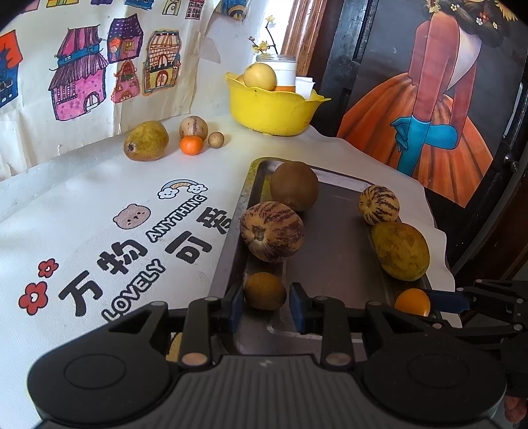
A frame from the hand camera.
* **the round tan fruit @ <272, 230> width:** 4.8 centimeters.
* **camera range to the brown fruit @ <294, 185>:** 25.6 centimeters.
* **proximity winner the round tan fruit @ <272, 230> vs the metal tray @ <336, 262>:** The round tan fruit.
* **the brown fruit @ <294, 185> to the orange tangerine @ <191, 145> dist:** 17.1 centimeters.
